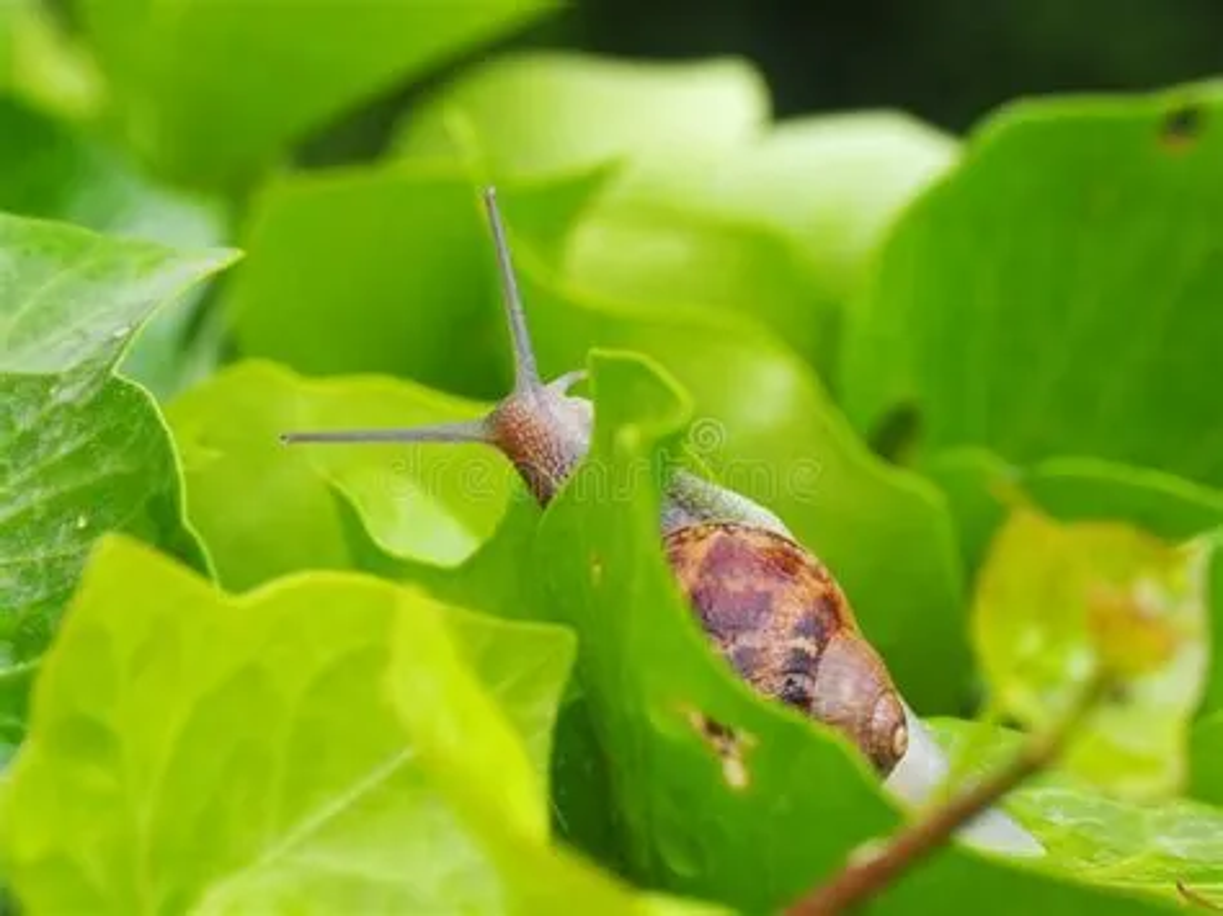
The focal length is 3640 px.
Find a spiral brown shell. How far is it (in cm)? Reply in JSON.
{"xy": [790, 630], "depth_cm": 30.2}
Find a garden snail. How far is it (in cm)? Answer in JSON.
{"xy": [705, 556], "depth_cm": 30.6}
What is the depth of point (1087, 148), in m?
0.420
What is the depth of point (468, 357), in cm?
41.6
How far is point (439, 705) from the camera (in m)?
0.260
